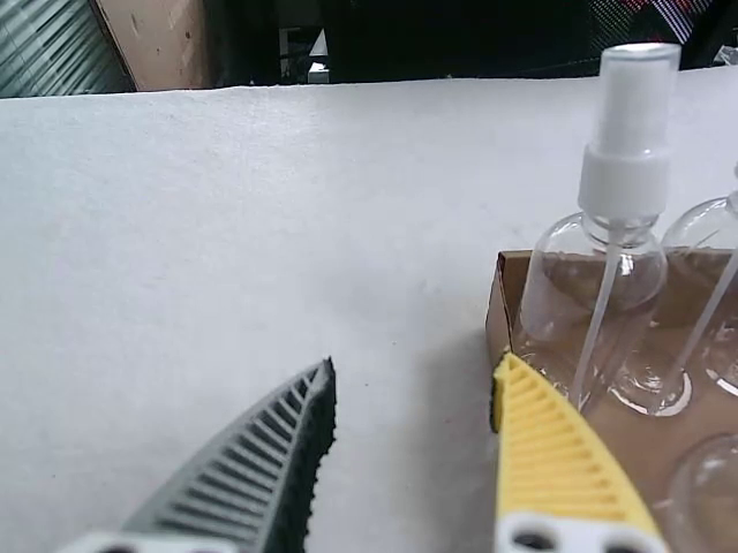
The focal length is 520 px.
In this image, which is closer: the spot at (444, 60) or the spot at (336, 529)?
the spot at (336, 529)
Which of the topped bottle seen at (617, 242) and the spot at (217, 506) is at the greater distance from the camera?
the topped bottle seen at (617, 242)
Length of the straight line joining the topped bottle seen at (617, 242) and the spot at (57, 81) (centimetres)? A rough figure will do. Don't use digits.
one hundred centimetres
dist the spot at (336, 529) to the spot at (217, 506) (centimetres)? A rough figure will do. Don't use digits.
fourteen centimetres
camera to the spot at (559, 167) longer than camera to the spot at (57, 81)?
no
